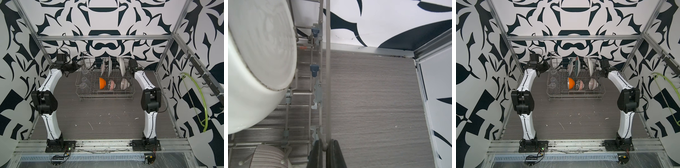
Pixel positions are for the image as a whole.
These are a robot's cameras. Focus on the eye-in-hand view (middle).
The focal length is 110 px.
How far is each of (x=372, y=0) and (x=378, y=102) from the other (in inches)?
8.67

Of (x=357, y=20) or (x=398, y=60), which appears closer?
(x=357, y=20)

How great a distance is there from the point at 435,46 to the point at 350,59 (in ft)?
0.851

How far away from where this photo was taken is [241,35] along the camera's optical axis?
62 millimetres

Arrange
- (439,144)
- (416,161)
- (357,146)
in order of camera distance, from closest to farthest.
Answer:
(357,146) < (416,161) < (439,144)

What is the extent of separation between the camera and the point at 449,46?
33.3cm

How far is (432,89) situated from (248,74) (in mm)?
475

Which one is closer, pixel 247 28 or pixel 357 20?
pixel 247 28

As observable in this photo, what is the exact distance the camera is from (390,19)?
0.263 meters

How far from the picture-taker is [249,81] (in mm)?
69

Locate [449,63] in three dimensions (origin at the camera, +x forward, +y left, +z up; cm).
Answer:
(33.7, -30.7, 5.4)

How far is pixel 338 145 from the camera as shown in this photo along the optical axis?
0.085m

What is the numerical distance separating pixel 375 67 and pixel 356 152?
0.220 m

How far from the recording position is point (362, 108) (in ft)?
0.926

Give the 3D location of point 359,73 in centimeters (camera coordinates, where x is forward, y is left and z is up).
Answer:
(30.7, -5.2, 2.9)

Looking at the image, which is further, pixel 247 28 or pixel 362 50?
pixel 362 50

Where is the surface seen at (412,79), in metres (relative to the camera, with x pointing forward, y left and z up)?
(0.353, -0.222, 0.011)

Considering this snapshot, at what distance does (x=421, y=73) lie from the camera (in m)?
0.410

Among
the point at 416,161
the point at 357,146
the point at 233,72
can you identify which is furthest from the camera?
the point at 416,161

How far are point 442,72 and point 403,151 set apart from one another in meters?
0.248

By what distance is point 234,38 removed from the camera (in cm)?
5.7

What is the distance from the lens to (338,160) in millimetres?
69
